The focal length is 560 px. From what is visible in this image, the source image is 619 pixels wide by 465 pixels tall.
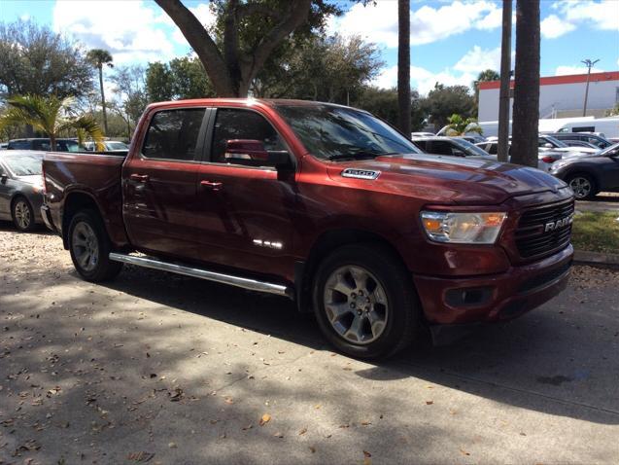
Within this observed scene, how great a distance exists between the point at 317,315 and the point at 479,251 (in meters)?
1.39

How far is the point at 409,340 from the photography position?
155 inches

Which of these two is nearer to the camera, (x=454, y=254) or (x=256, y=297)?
(x=454, y=254)

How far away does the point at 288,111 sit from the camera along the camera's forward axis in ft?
15.9

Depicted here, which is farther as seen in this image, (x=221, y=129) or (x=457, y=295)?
(x=221, y=129)

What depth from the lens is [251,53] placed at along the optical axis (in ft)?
39.6

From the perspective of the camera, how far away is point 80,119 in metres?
14.5

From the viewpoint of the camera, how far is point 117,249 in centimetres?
620

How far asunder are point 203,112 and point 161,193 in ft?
2.82

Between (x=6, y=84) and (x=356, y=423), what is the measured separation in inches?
1435

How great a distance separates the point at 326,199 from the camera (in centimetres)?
413

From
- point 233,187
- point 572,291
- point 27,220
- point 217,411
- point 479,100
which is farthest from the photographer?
point 479,100

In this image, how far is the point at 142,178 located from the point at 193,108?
856mm

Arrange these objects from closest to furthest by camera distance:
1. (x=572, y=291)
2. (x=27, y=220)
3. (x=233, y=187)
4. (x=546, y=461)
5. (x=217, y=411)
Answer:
(x=546, y=461), (x=217, y=411), (x=233, y=187), (x=572, y=291), (x=27, y=220)

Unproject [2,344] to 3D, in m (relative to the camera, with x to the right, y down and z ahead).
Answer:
(-2.57, 0.94, 4.69)

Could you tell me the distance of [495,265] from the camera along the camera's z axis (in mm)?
3649

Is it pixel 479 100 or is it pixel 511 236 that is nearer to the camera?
pixel 511 236

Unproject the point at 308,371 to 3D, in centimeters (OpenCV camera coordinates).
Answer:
(-1, 101, 407)

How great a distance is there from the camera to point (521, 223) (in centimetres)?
375

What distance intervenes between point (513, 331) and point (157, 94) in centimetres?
5136

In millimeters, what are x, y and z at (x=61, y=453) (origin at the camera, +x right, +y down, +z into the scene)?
(-1361, 1214, 3077)

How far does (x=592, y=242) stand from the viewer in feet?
24.0

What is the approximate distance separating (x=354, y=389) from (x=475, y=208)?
4.73 ft
